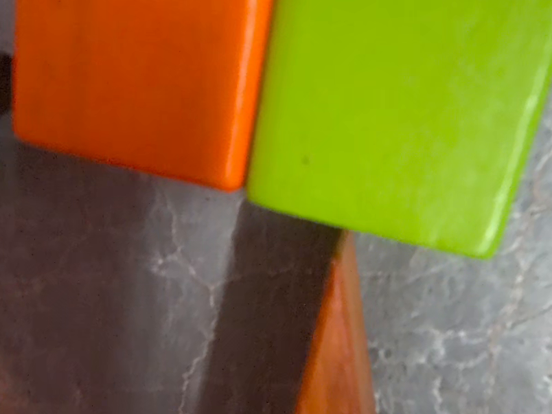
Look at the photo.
1. How far is it from the point at (391, 355) over to the point at (158, 192)? Use cm. Answer in a sentence.
The actual distance between the point at (391, 355) and the point at (158, 192) is close to 5.2 cm.
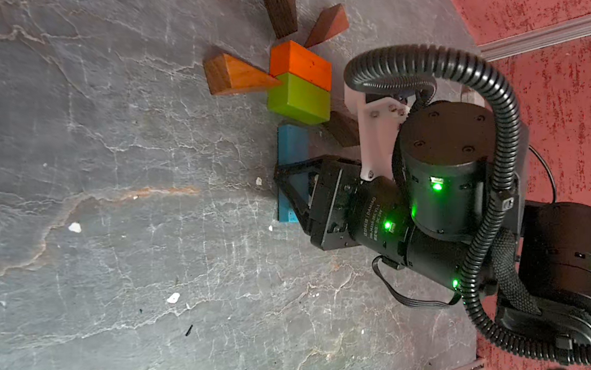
2. How far is it from the point at (176, 85) over to the point at (76, 267)? Use cm. Answer in a sentence.
The actual distance between the point at (176, 85) and the point at (76, 267) is close to 13.6 cm.
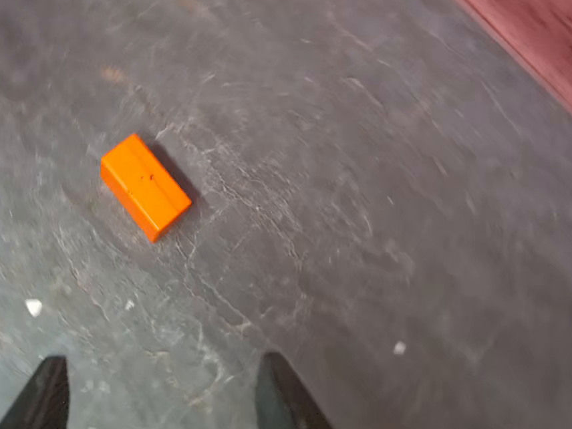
3. How far is it from the point at (81, 323) over to the point at (232, 190)? Use cm. Answer in a sentence.
The actual distance between the point at (81, 323) and the point at (232, 190) is close to 13.4 cm.
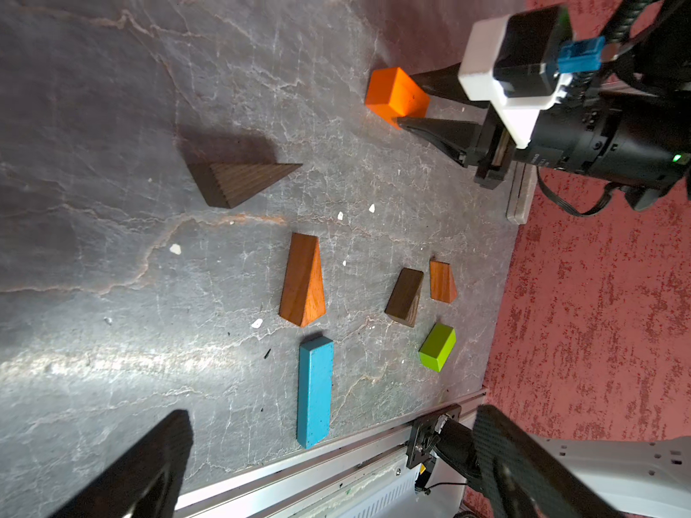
4. How far is it from the point at (502, 64) over to the point at (563, 118)? Use cm. Answer in a sentence.
The actual distance between the point at (502, 64) and the point at (563, 118) is close to 9.9 cm.
